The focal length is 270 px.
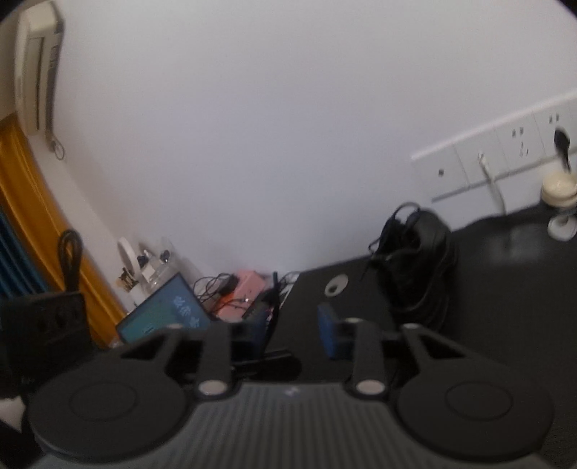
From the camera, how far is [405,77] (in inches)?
13.43

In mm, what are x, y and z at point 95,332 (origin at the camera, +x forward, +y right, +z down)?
(1143, -1093, 488)

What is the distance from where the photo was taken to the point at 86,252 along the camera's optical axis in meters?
1.174

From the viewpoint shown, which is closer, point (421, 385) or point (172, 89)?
point (421, 385)

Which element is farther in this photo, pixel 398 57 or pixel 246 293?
pixel 246 293

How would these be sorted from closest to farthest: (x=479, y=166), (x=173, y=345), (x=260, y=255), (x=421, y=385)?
(x=421, y=385), (x=173, y=345), (x=479, y=166), (x=260, y=255)

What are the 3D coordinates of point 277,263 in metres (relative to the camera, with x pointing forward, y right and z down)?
(0.778, -0.038, 0.051)

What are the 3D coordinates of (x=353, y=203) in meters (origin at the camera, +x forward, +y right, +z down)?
(0.543, 0.131, -0.088)

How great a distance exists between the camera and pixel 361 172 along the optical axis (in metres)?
0.493

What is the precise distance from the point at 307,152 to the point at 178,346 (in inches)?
19.72

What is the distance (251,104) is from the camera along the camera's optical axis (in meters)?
0.496

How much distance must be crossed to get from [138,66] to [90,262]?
112.6cm

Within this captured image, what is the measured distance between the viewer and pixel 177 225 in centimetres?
90.5

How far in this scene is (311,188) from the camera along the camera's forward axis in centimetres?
57.1

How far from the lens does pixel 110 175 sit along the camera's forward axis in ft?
3.026

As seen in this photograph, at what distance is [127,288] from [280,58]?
1.237 metres

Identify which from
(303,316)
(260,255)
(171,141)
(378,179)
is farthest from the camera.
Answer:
(260,255)

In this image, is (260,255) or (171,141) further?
(260,255)

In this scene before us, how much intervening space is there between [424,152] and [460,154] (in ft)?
0.220

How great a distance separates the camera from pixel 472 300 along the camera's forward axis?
314 millimetres

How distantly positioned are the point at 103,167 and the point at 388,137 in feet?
3.669

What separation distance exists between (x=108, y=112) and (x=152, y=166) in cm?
29.2

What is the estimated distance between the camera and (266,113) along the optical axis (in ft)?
1.630
